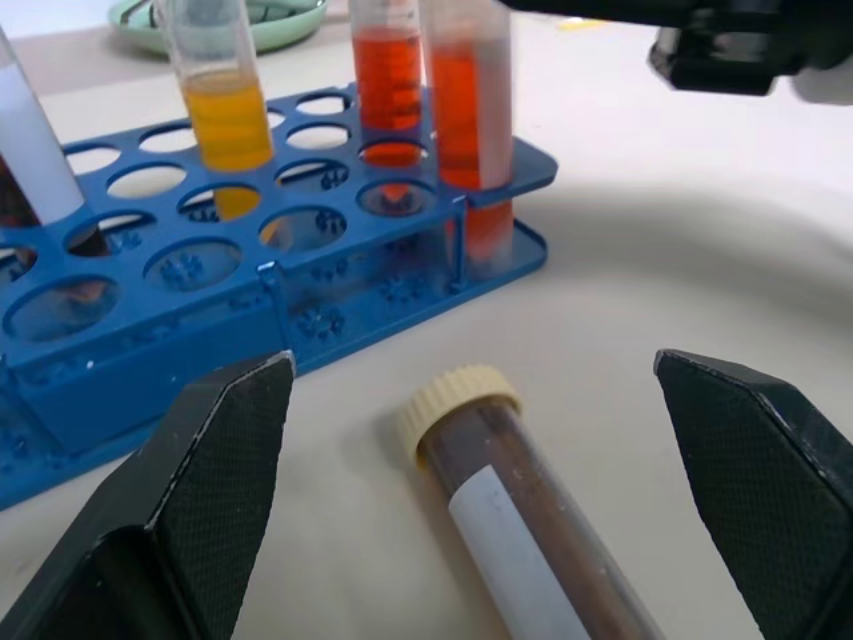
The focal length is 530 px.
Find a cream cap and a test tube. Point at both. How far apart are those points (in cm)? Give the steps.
Cream cap: pixel (463, 386), depth ≈ 13.9 cm
Test tube: pixel (557, 587), depth ≈ 10.7 cm
Gap across the image ≈ 4.1 cm
Depth gap = 13.9 - 10.7 = 3.2 cm
Straight-line distance = sqrt(gap across the image^2 + depth gap^2) = sqrt(4.1^2 + 3.2^2) = 5.2 cm
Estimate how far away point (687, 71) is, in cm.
14.2
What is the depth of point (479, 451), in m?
0.130
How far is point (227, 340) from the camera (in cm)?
15.9
